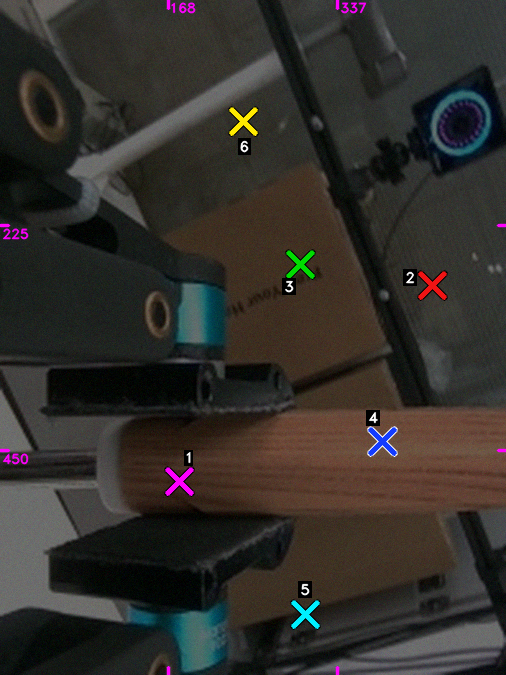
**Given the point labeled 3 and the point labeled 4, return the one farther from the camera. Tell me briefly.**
The point labeled 3, it's more distant.

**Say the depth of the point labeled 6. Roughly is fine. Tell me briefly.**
Depth: 2.6m.

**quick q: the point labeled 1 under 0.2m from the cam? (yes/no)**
yes

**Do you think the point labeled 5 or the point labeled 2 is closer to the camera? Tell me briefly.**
The point labeled 5 sits closer.

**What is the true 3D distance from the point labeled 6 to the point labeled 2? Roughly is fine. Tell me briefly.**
About 1.1m.

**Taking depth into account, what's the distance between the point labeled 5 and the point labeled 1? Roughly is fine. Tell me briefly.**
About 2.3m apart.

